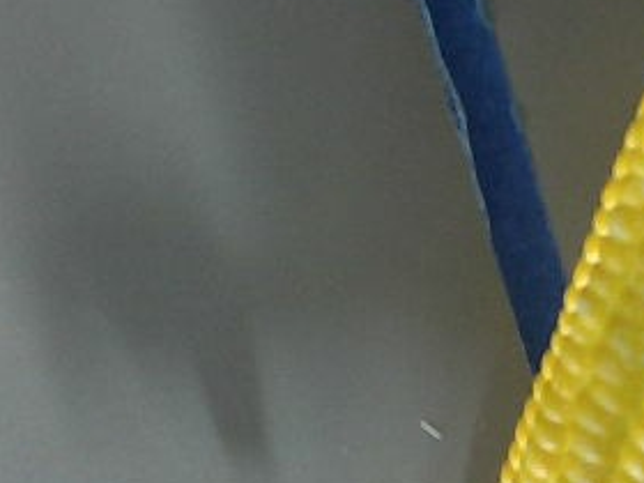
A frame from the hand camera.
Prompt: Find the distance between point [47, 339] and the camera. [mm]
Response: Approximately 188 millimeters.

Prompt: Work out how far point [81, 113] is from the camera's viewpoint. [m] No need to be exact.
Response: Somewhere near 0.18 meters.

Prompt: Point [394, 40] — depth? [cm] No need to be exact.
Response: Roughly 17 centimeters.

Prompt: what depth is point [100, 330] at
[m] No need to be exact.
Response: I'd estimate 0.19 meters.

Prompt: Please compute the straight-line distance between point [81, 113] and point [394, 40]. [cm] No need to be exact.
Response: ~5 centimeters

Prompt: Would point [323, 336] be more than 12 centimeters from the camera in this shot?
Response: yes

